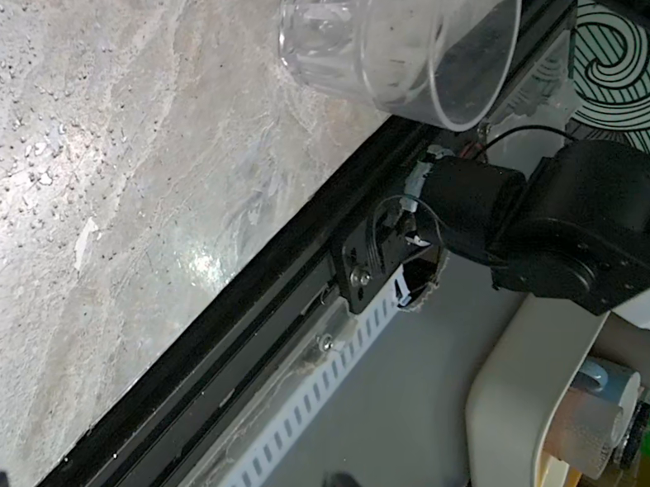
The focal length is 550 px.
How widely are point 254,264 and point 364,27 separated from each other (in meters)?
0.146

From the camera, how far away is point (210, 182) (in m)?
0.283

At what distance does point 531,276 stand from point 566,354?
0.331 m

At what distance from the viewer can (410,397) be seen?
57.0cm

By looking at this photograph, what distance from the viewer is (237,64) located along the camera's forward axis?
276mm

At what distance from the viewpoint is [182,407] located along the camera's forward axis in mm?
310

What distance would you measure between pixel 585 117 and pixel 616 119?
0.088 ft

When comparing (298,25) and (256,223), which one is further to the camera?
(256,223)

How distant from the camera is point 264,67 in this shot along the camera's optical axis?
0.292 metres

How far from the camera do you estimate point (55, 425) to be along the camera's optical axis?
245mm

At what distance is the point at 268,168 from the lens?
319 millimetres

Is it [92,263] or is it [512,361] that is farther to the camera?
[512,361]

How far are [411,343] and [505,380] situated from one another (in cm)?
18.9

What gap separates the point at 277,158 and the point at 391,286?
182mm

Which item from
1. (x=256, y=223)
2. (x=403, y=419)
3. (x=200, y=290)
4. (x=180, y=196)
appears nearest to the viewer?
(x=180, y=196)

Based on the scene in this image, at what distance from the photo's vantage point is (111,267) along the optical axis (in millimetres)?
245

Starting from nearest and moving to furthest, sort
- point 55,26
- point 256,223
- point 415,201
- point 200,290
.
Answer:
point 55,26
point 200,290
point 256,223
point 415,201

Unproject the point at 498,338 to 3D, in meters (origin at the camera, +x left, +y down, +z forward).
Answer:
(-0.181, 0.095, 0.724)

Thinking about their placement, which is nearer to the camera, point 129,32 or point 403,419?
point 129,32

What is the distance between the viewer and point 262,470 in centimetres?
39.4

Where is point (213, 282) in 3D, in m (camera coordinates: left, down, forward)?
(0.063, 0.020, 0.306)

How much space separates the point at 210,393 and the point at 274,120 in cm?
15.0

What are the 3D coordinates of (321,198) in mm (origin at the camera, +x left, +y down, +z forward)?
(5, -28, 382)
